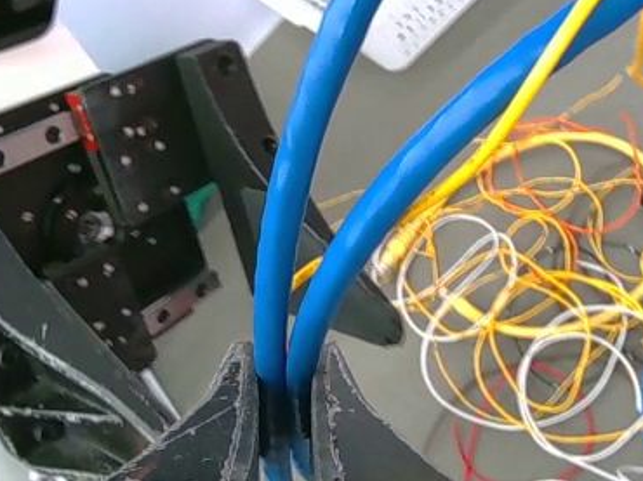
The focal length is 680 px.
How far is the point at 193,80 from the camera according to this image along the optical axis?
0.780 feet

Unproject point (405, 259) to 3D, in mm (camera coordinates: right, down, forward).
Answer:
(65, 15, 531)

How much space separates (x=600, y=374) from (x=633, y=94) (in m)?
0.214

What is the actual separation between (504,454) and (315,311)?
0.366 meters

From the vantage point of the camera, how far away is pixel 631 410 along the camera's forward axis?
0.410 meters

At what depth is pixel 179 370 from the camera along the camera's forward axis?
0.592 meters

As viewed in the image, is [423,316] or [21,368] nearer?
[21,368]

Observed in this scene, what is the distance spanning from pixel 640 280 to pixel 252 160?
0.310m

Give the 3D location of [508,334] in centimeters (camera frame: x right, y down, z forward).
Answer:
(12.5, 6.3, 45.7)

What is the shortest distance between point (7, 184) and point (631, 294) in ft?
1.222

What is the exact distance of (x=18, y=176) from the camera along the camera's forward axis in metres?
0.210

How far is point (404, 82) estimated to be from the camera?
616 millimetres

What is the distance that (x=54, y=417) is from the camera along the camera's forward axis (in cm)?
20.1

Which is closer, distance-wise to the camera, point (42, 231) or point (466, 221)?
point (42, 231)

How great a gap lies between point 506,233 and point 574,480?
177 mm

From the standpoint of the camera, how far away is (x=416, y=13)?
0.569 metres

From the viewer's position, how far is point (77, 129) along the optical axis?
0.727 feet

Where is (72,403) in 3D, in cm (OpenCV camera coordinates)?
(-7.4, 4.8, 19.8)

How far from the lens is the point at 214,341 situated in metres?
0.588

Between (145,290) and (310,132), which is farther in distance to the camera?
(145,290)

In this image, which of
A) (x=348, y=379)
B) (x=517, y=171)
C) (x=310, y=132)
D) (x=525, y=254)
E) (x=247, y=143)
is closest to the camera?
(x=310, y=132)

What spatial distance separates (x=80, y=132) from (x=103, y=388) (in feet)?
0.289

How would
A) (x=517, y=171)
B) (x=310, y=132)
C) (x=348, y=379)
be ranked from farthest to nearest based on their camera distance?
(x=517, y=171), (x=348, y=379), (x=310, y=132)
